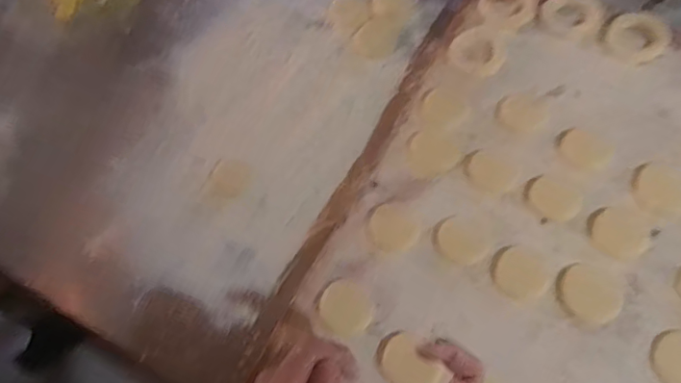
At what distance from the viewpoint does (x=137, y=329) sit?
0.558 metres

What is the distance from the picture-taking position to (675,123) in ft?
1.915

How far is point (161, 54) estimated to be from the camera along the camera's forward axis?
2.294 feet

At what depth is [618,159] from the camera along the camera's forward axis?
1.887 ft

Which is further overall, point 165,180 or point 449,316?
point 165,180

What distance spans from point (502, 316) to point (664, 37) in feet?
1.262

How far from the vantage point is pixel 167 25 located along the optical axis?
2.355 ft

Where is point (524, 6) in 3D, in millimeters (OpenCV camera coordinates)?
(224, -225, 661)

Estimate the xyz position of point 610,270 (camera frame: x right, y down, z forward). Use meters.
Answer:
(0.262, 0.077, 0.529)

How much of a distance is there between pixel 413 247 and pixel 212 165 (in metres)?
0.255

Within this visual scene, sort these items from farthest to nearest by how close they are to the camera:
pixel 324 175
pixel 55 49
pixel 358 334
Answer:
pixel 55 49, pixel 324 175, pixel 358 334

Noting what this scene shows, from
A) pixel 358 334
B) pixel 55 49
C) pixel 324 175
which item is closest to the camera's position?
pixel 358 334

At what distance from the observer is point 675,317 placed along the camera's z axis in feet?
1.655

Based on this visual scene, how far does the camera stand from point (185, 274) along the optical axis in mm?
588

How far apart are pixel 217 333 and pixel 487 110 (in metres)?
0.378

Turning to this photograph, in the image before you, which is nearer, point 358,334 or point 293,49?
point 358,334

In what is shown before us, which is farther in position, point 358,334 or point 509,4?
point 509,4

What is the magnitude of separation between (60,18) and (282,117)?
1.116ft

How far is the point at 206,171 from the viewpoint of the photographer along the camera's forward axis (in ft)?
2.083

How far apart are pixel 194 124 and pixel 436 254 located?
0.328 meters

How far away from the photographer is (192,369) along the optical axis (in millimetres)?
536

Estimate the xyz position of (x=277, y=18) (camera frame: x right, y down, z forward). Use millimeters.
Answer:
(-82, -225, 710)

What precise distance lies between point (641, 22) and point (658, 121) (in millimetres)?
134
